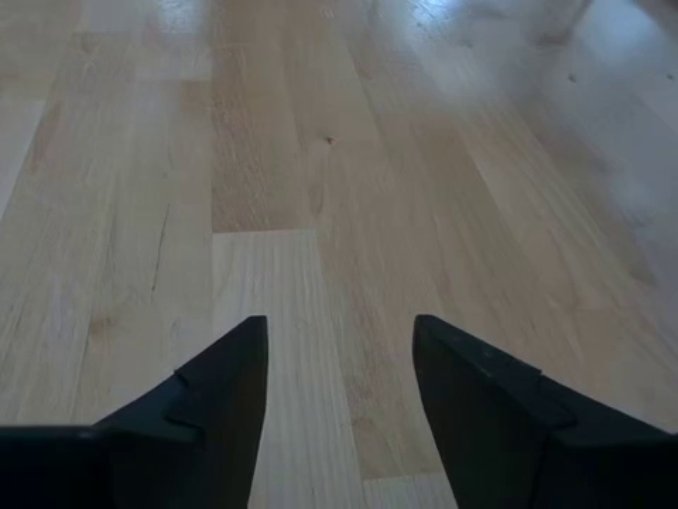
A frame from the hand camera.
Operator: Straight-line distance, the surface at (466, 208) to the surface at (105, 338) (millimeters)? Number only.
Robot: 163
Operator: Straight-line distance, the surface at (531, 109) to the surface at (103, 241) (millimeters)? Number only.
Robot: 246
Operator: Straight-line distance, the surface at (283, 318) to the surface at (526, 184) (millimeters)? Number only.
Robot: 145
